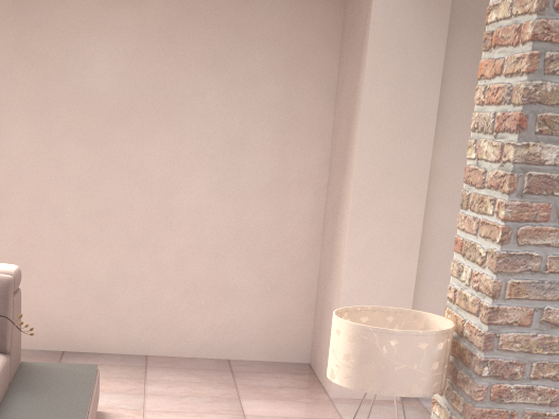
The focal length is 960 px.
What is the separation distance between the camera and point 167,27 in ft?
18.5

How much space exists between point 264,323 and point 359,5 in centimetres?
183

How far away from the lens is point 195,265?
5785mm

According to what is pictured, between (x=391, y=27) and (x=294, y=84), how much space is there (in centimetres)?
88

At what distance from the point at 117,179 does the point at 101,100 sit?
17.2 inches

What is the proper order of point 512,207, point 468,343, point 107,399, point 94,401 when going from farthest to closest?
point 107,399
point 94,401
point 468,343
point 512,207

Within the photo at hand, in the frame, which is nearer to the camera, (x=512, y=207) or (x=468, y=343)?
(x=512, y=207)

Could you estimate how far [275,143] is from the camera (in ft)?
19.0

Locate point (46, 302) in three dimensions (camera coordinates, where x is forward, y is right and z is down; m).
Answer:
(5.69, -1.38, 0.54)

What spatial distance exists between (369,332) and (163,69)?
3.09 meters

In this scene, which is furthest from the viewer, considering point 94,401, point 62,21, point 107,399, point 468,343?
point 62,21

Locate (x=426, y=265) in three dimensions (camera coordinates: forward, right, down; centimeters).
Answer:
(525, 79, 30)

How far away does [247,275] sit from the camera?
5828mm

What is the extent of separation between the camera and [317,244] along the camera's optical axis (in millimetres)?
5863

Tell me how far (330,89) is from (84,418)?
275cm

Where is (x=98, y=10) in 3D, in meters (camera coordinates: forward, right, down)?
(5.59, -0.99, -1.05)

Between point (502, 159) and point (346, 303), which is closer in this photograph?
point (502, 159)

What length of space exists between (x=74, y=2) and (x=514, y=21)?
10.5ft

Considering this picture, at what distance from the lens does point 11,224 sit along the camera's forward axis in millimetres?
5630

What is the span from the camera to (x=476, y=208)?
3091 millimetres

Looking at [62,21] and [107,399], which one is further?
[62,21]

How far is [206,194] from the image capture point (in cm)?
575

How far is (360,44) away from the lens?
523cm
